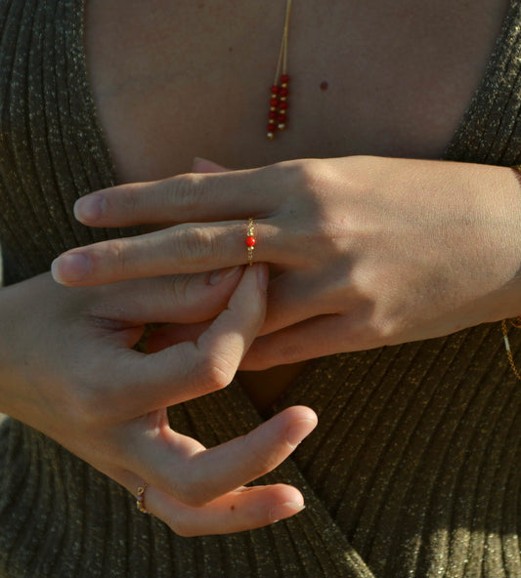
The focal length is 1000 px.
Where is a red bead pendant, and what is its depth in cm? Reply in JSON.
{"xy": [278, 106], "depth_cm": 36.1}
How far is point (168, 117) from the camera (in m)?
0.369
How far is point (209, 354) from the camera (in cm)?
31.2
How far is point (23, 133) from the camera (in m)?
0.377
